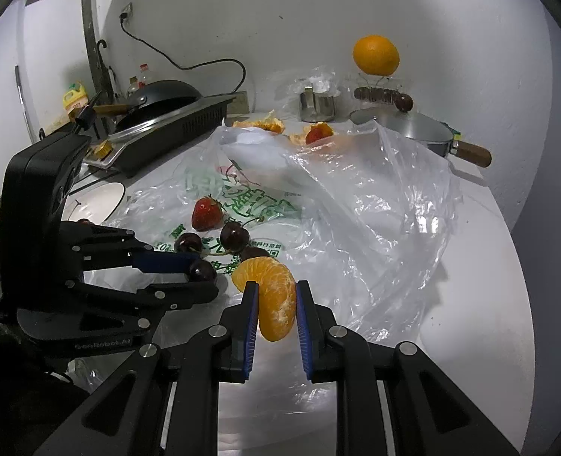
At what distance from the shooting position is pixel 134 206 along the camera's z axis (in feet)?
0.84

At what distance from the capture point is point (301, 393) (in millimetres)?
116

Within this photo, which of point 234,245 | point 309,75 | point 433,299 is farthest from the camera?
point 309,75

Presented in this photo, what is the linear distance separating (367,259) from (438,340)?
0.291ft

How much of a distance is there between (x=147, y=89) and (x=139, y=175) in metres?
0.30

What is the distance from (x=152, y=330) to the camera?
0.10m

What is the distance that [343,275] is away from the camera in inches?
6.48

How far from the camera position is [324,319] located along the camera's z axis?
8.9 centimetres

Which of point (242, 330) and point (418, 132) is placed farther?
point (418, 132)

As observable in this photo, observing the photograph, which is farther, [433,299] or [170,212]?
[170,212]

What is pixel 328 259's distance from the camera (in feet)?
0.60

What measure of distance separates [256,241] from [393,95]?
381 mm

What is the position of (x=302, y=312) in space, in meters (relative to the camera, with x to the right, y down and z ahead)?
(0.010, 0.036, 0.094)

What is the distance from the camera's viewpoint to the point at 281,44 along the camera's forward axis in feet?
1.61

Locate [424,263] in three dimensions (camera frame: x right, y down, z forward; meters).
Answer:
(0.064, 0.016, 0.088)

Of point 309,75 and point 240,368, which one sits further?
point 309,75

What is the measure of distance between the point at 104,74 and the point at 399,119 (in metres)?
1.35

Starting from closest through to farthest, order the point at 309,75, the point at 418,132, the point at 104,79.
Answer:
the point at 418,132, the point at 309,75, the point at 104,79

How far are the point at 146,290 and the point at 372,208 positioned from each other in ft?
0.52

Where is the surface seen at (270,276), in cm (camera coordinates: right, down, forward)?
(-0.5, 2.6, 12.1)

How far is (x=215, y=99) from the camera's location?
1.693 ft

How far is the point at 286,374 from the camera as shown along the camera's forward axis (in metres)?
0.13

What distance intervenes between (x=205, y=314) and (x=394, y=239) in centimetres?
14.8
